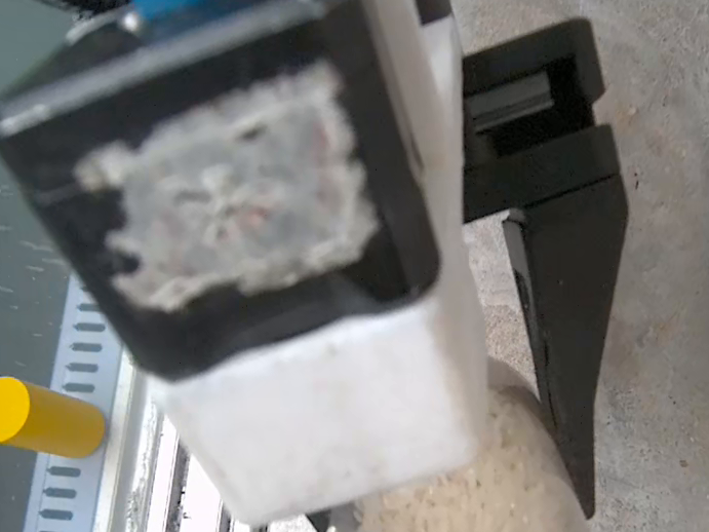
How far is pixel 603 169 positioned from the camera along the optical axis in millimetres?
133

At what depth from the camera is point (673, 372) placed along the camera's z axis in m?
0.342

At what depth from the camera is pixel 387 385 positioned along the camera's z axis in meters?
0.069

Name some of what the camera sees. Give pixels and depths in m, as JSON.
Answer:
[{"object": "yellow cylinder", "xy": [37, 417], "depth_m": 0.353}]

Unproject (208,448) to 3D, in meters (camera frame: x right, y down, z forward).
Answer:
(-0.015, 0.018, 0.073)

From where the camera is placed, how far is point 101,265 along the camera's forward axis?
0.214 feet

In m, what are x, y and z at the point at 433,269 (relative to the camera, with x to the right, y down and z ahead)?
(0.008, 0.001, 0.064)

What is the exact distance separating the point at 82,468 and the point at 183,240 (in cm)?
37.7

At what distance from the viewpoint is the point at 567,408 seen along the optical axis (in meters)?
0.147

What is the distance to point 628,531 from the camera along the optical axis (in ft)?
1.050

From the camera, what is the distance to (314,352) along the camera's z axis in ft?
0.220

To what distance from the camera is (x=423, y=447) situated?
7.1cm

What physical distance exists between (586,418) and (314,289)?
0.348 ft
